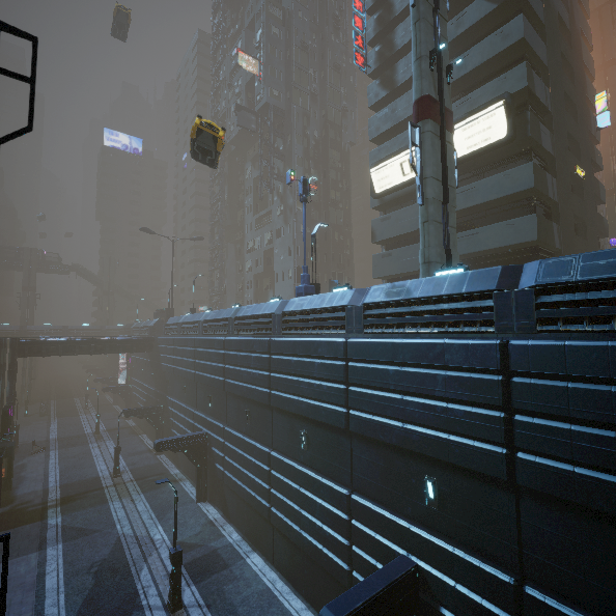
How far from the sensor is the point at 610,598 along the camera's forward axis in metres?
7.09

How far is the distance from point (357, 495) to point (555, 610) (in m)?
6.42

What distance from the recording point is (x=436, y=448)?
1014 centimetres

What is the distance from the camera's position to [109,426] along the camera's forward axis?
146 ft

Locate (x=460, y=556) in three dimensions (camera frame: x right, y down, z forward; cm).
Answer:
(433, 702, 943)

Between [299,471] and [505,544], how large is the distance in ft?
29.4

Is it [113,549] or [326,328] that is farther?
[113,549]

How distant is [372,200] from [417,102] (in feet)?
45.1

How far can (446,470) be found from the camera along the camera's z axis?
1008 cm

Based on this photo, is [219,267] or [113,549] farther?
[219,267]

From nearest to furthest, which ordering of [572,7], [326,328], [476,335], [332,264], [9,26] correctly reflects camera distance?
1. [9,26]
2. [476,335]
3. [326,328]
4. [572,7]
5. [332,264]

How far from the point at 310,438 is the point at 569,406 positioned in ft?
34.2

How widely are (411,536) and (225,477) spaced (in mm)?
14757

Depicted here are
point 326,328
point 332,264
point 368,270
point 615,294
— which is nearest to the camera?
point 615,294

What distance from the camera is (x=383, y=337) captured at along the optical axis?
40.8 feet

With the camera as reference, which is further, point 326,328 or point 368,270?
point 368,270

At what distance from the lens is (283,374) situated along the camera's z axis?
17.2 meters

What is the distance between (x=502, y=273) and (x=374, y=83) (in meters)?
26.1

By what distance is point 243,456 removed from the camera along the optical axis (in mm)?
20092

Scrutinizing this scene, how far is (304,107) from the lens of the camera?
4485 cm

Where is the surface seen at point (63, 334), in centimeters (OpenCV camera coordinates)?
(-4510, 486, 6132)

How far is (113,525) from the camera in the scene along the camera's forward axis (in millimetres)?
21454

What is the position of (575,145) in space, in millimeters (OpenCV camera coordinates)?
(20357, -12383, 25214)
